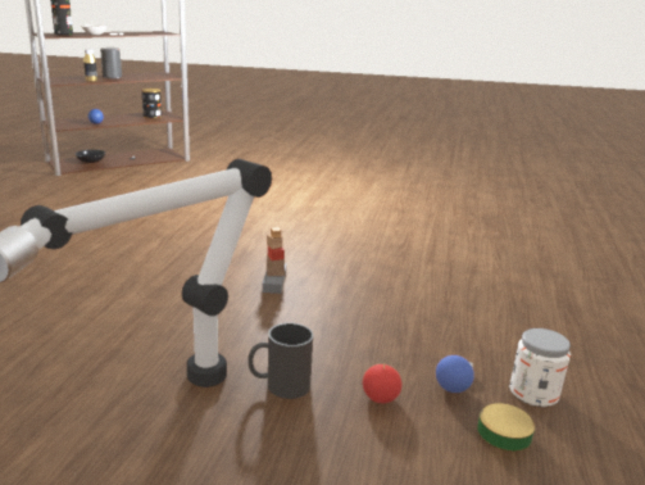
The picture puts the jar at pixel [540, 367] at a depth of 109 cm.
The ball at pixel [454, 374] sits 111 cm from the camera.
Along the camera's viewing axis, the spot at [127, 189] is 214 cm out.
The z-distance from the camera to the mug at pixel [286, 359] is 106 cm.
The depth at the spot at [259, 336] is 128 cm.
The mug at pixel [286, 359] and the ball at pixel [454, 374] are 30 cm apart.
The distance from the camera to the spot at [268, 243] comes out to 148 cm.
The distance separating the spot at [404, 370] and the jar at pixel [540, 367] is roughly 24 cm.
